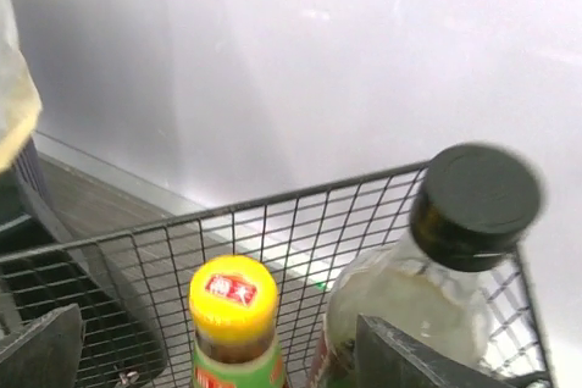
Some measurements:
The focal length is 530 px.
Operator: is the small bottle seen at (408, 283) left of my fingertips? Write 1 for yes and 0 for no.
Robot: 0
Operator: Which way along the left-right axis of the frame is the hand from the black cap seen at (476, 201)?
Robot: left
Operator: Determine whether the black cap seen at (476, 201) is down or up from the small bottle in the image.
Robot: up
